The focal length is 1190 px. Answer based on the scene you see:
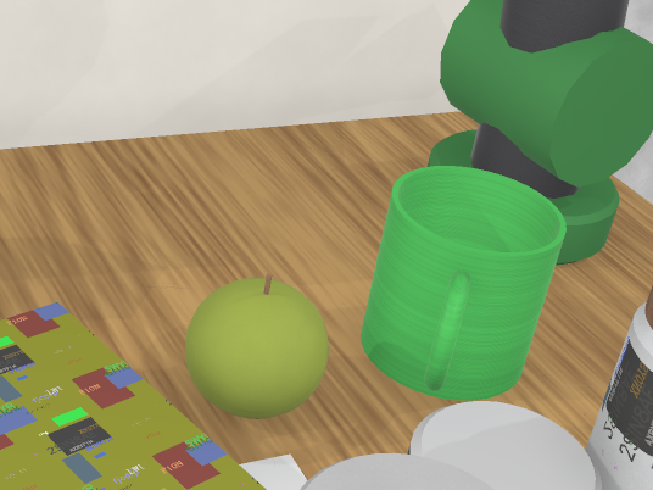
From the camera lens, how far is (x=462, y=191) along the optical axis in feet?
2.080

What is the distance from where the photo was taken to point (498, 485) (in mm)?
493

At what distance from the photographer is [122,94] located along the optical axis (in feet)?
2.642

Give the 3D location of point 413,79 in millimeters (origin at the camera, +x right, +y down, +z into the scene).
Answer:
(68, -128, 923)

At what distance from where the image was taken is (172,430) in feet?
1.591

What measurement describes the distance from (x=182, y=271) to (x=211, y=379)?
13.8 cm

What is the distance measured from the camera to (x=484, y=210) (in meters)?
0.638

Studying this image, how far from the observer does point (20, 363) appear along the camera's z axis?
50.6 centimetres

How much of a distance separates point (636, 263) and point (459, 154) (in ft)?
0.436

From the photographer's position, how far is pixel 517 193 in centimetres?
62.4

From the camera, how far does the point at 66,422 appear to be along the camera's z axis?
1.571 feet

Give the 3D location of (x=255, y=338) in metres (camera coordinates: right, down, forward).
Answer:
(-0.031, 0.041, 0.524)

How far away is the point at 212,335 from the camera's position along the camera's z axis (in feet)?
1.735

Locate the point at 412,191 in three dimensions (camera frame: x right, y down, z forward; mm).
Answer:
(45, -28, 620)
